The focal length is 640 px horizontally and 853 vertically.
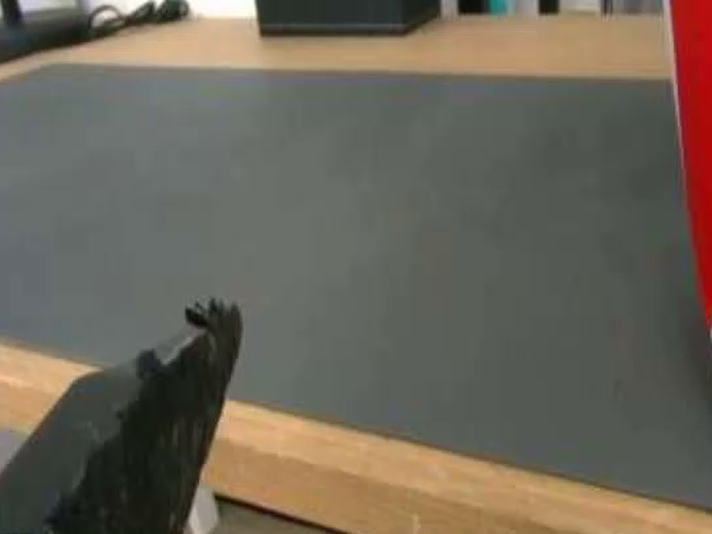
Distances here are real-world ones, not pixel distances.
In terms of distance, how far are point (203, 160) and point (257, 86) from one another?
16.9 centimetres

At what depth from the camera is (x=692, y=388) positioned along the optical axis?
22.5cm

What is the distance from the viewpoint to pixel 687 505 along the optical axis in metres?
0.192

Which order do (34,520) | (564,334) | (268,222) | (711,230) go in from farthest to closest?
(268,222), (564,334), (711,230), (34,520)

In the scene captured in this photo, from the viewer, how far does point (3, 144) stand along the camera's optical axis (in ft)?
1.867

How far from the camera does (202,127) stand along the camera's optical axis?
0.543 meters

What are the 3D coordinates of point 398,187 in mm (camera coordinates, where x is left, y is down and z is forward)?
(-28, -36, 398)

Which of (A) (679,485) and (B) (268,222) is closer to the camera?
(A) (679,485)

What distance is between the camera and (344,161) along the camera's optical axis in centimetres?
44.5

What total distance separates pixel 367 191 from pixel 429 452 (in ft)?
0.633

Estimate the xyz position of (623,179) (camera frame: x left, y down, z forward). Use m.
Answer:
(-0.160, -0.040, 0.368)

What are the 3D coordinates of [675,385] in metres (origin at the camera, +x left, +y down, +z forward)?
(-0.122, 0.034, 0.228)

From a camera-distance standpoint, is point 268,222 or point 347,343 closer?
point 347,343

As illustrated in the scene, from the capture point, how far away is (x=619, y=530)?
0.642 feet

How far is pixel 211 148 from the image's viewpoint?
49.8 centimetres

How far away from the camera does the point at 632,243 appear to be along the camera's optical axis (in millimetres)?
310

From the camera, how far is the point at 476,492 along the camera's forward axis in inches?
8.50

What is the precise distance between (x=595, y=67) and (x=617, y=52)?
51 millimetres

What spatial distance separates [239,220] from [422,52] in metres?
0.347

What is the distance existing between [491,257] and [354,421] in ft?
0.371

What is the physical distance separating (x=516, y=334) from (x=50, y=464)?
21.0 centimetres

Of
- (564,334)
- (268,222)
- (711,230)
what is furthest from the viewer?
(268,222)
